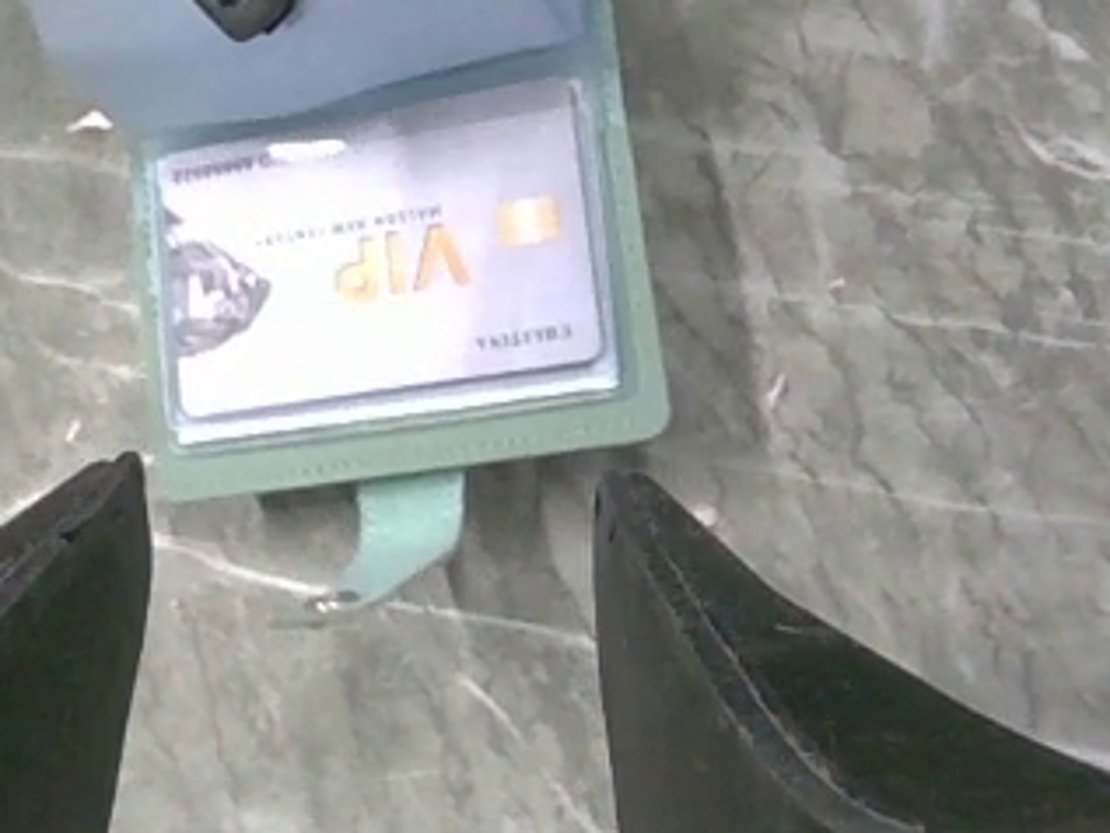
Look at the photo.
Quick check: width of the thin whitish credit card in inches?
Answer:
2 inches.
